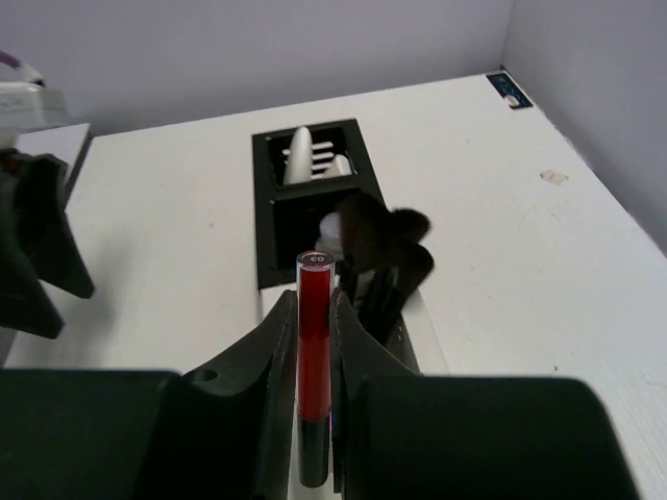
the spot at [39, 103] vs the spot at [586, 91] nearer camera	spot at [39, 103]
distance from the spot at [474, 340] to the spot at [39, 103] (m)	0.393
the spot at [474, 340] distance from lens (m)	0.388
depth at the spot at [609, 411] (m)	0.337
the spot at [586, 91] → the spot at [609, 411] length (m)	0.412
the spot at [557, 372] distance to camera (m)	0.361
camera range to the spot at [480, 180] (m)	0.523
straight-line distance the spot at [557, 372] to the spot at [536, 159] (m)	0.301
